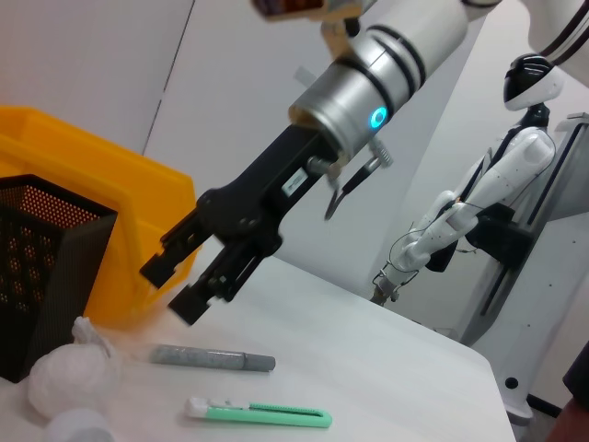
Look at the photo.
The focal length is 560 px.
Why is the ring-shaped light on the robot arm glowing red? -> It isn't red; it's glowing blue.
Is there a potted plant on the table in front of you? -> No, there is no potted plant on the table.
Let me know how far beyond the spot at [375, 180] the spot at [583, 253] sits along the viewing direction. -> ~107.9cm
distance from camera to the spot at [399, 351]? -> ~68.3cm
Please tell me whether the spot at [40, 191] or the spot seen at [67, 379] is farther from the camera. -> the spot at [40, 191]
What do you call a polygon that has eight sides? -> A polygon with eight sides is called an octagon.
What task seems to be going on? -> A robot arm seems to be picking up or sorting small items on a white table, near a yellow bin and a black mesh holder.
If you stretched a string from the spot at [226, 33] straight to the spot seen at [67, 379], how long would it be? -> ~62.8cm
